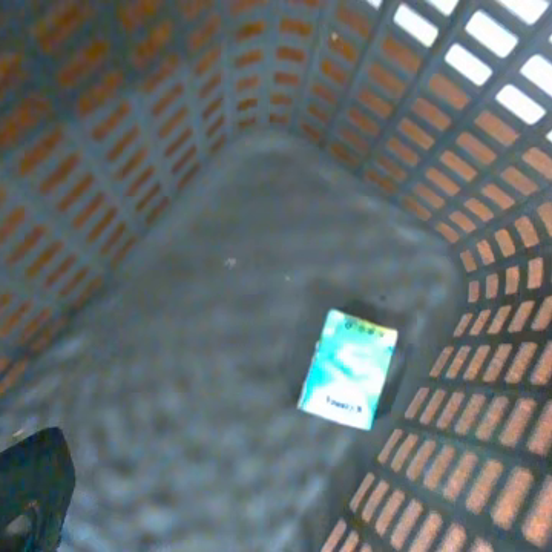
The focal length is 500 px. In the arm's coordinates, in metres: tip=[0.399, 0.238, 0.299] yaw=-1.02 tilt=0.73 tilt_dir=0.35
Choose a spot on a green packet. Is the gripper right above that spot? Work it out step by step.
Green packet: pixel (354, 347)
Where the gripper would land: (250, 417)
Gap right in the picture ≈ 0.071 m
Gap up in the picture ≈ 0.050 m
Picture right, in the arm's axes = (cos(yaw), sin(yaw)) = (cos(-1.02), sin(-1.02)) = (0.523, -0.852)
Picture up, in the arm's axes = (-sin(yaw), cos(yaw)) = (0.852, 0.523)
Move = gap right × picture right + gap up × picture up = 0.071 × (0.523, -0.852) + 0.050 × (0.852, 0.523) = (0.080, -0.034) m
Goal = tip + move = (0.399, 0.238) + (0.080, -0.034) = (0.479, 0.204) m
Distance to move = √(0.080² + (-0.034)²) = 0.087 m
Lined up (within 0.02 m)? 0.087 ≥ 0.02, so no
